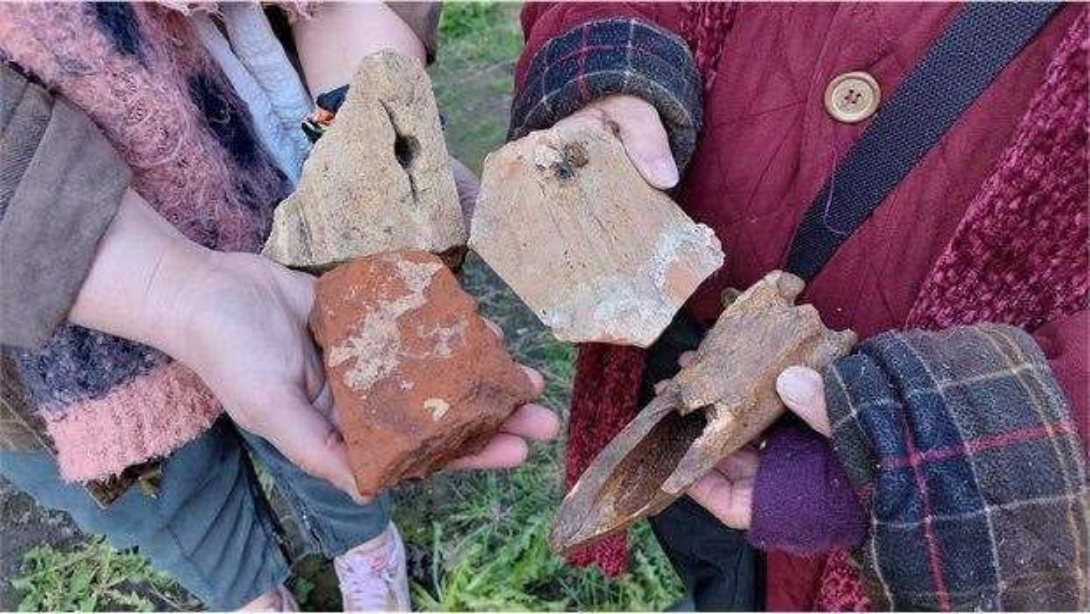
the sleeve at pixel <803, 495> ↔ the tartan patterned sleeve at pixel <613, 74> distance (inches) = 9
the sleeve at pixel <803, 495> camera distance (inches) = 26
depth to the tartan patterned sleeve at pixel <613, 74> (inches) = 27
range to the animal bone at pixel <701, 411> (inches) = 28
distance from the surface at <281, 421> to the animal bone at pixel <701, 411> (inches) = 8
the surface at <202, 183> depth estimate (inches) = 28
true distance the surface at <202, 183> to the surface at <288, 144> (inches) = 3
